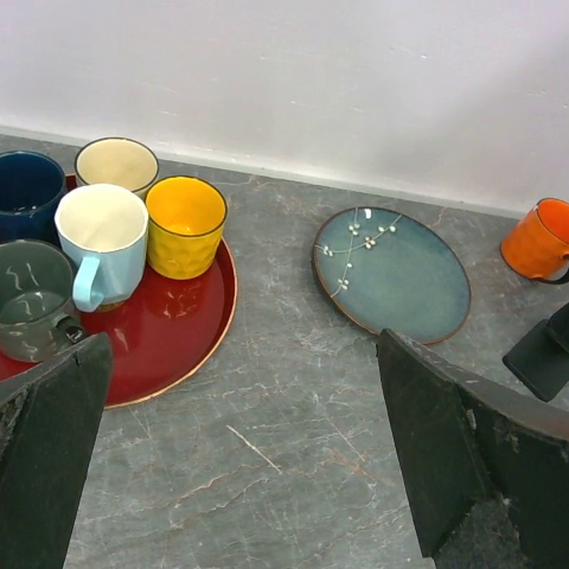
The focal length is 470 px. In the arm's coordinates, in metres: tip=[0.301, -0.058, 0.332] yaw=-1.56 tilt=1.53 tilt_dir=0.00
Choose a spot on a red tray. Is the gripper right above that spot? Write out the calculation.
Red tray: pixel (170, 326)
Going straight down, the gripper lands at: (170, 526)
Error right in the image ≈ -0.020 m
Error up in the image ≈ 0.193 m
Image right, in the arm's axes = (cos(yaw), sin(yaw)) = (cos(-1.56), sin(-1.56)) = (0.011, -1.000)
Image up, in the arm's axes = (-sin(yaw), cos(yaw)) = (1.000, 0.011)
Move = error right · image right + error up · image up = -0.020 · (0.011, -1.000) + 0.193 · (1.000, 0.011) = (0.193, 0.022) m
New position = tip + move = (0.301, -0.058) + (0.193, 0.022) = (0.494, -0.036) m
Distance to move = √(0.193² + 0.022²) = 0.194 m
Lined up (within 0.02 m)? 0.194 ≥ 0.02, so no
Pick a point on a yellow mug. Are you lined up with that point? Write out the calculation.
Yellow mug: pixel (186, 206)
Going straight down, the gripper lands at: (170, 526)
Error right in the image ≈ -0.018 m, after correcting for the viewing angle (in raw pixels, the point is right of the landing spot)
Error up in the image ≈ 0.318 m
Image right, in the arm's axes = (cos(yaw), sin(yaw)) = (cos(-1.56), sin(-1.56)) = (0.011, -1.000)
Image up, in the arm's axes = (-sin(yaw), cos(yaw)) = (1.000, 0.011)
Move = error right · image right + error up · image up = -0.018 · (0.011, -1.000) + 0.318 · (1.000, 0.011) = (0.318, 0.021) m
New position = tip + move = (0.301, -0.058) + (0.318, 0.021) = (0.619, -0.037) m
Distance to move = √(0.318² + 0.021²) = 0.319 m
Lined up (within 0.02 m)? 0.319 ≥ 0.02, so no
